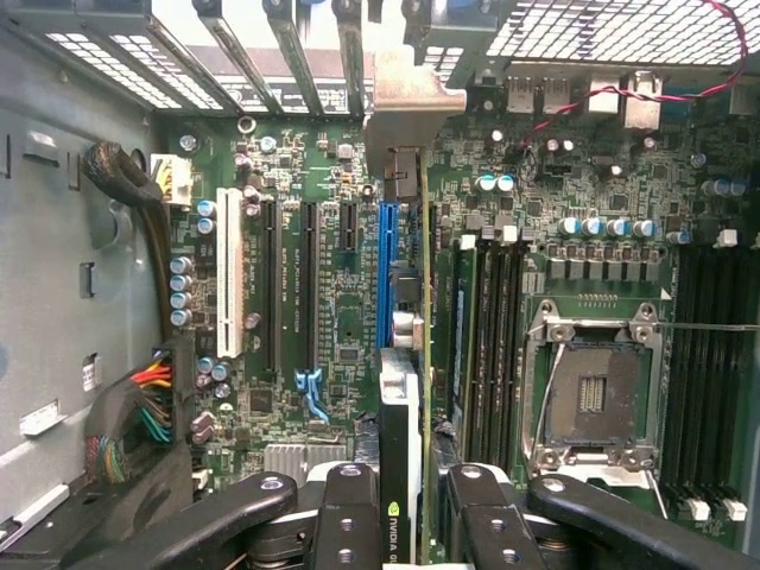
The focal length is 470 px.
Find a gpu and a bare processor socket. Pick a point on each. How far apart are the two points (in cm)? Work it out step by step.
Gpu: pixel (400, 415), depth ≈ 13.1 cm
Bare processor socket: pixel (590, 398), depth ≈ 25.8 cm
Offset in the image plane ≈ 11.4 cm
Depth offset = 25.8 − 13.1 = 12.7 cm
Distance = √(offset in the image plane² + depth offset²) = √(11.4² + 12.7²) = 17.1 cm
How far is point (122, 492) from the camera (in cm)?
18.0
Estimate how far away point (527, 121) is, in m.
0.24
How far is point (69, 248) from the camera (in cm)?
17.8
